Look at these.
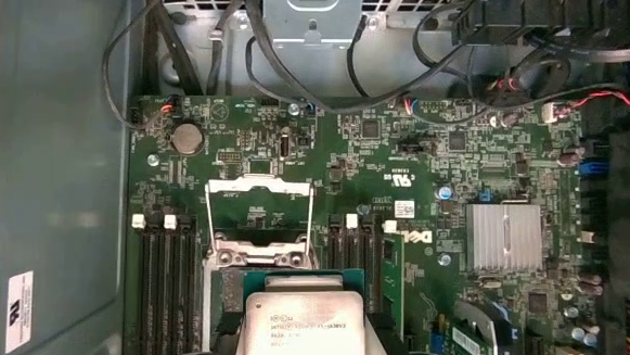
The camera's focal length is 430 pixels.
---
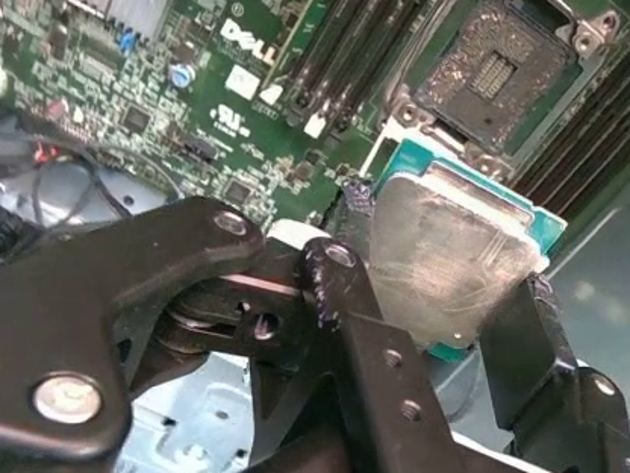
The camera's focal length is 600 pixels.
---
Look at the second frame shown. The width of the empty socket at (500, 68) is 5 centimeters.
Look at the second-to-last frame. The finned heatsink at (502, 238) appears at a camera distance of 27 centimeters.
